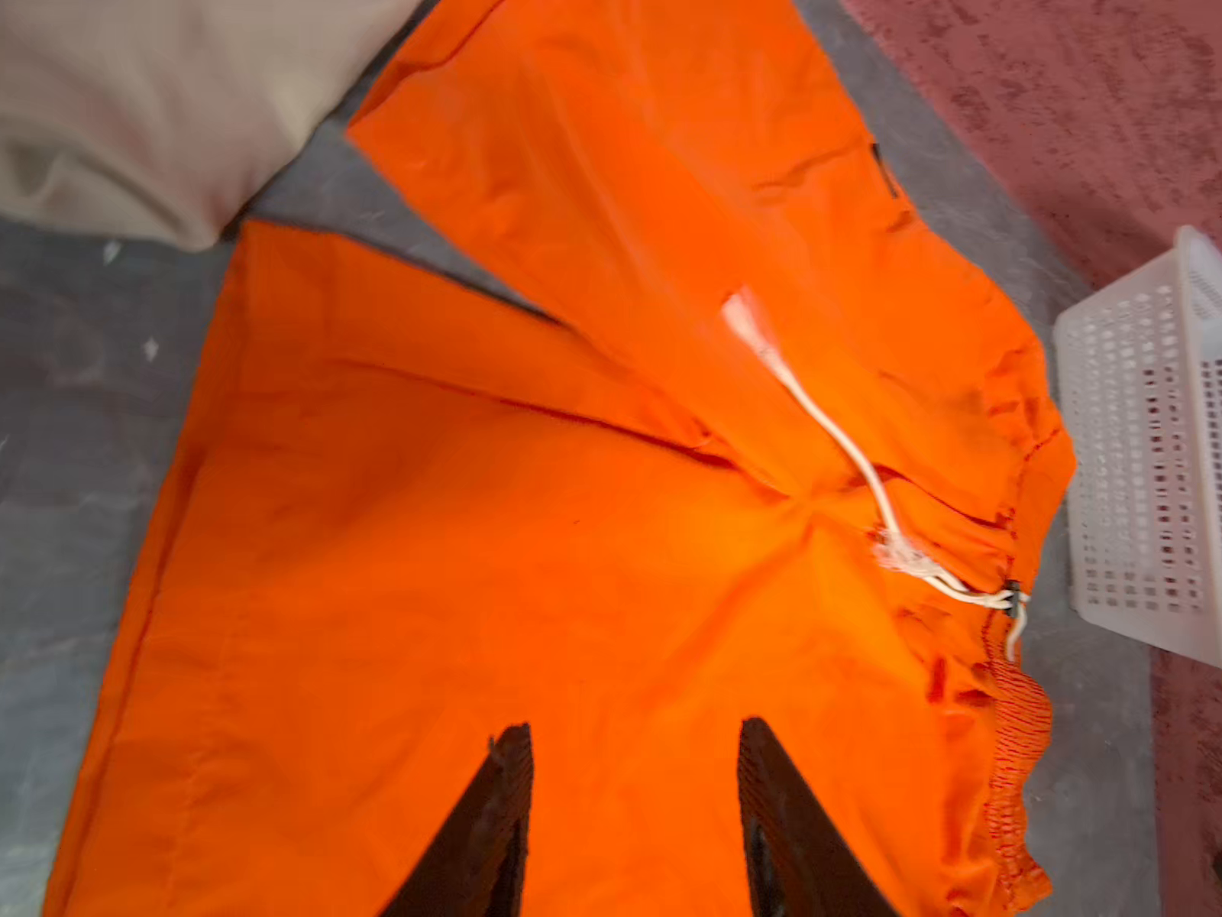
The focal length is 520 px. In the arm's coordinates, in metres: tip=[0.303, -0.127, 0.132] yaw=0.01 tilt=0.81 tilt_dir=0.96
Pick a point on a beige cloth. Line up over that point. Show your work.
Beige cloth: pixel (98, 116)
Where the gripper would land: (462, 647)
Error right in the image: about -0.108 m
Error up in the image: about 0.136 m
Image right, in the arm's axes = (cos(yaw), sin(yaw)) = (cos(0.01), sin(0.01)) = (1.000, 0.010)
Image up, in the arm's axes = (-sin(yaw), cos(yaw)) = (-0.010, 1.000)
Move = error right * image right + error up * image up = -0.108 * (1.000, 0.010) + 0.136 * (-0.010, 1.000) = (-0.109, 0.135) m
Goal = tip + move = (0.303, -0.127) + (-0.109, 0.135) = (0.194, 0.008) m
Length of the move = sqrt((-0.109)^2 + 0.135^2) = 0.174 m
Lined up to begin with (within 0.02 m)? 0.174 >= 0.02, so no
